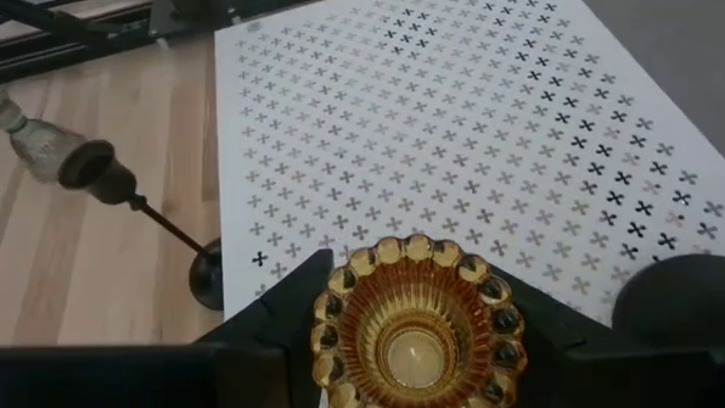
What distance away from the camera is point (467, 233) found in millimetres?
165

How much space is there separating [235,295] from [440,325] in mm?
119

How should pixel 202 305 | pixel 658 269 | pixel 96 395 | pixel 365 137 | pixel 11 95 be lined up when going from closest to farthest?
pixel 96 395 → pixel 658 269 → pixel 365 137 → pixel 202 305 → pixel 11 95

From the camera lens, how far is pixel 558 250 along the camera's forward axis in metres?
0.16

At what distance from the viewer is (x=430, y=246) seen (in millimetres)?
81

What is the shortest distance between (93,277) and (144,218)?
0.07 m

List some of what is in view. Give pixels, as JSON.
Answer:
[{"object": "amber glass holder", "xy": [417, 327]}]

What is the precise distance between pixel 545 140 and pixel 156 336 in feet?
1.07

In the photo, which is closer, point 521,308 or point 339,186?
point 521,308

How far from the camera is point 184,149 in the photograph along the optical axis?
1.415 ft

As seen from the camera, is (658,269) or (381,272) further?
(658,269)

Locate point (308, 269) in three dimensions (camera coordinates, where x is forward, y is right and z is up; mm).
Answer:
(92, -13, -15)

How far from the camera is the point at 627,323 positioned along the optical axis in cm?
13.6

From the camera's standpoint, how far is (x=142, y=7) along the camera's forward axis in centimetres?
54.7

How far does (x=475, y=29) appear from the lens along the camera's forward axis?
226 millimetres

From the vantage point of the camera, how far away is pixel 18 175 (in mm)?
451

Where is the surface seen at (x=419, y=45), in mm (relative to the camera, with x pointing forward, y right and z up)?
(227, 32, 91)

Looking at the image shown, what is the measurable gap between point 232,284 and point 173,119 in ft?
1.16
